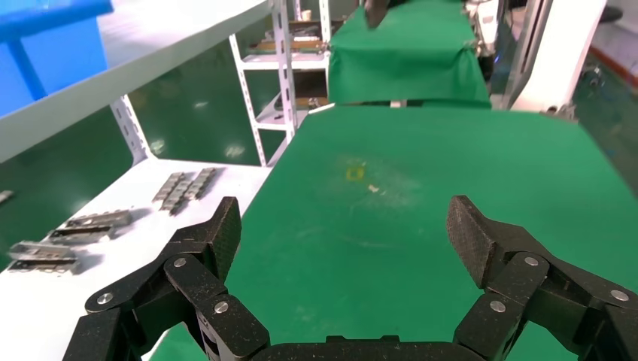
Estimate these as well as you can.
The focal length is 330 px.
the spot at (523, 62) camera distance: 201 cm
3D dist the spot at (509, 213) to the spot at (479, 19): 154 cm
line length the spot at (472, 292) to the spot at (375, 302): 13 cm
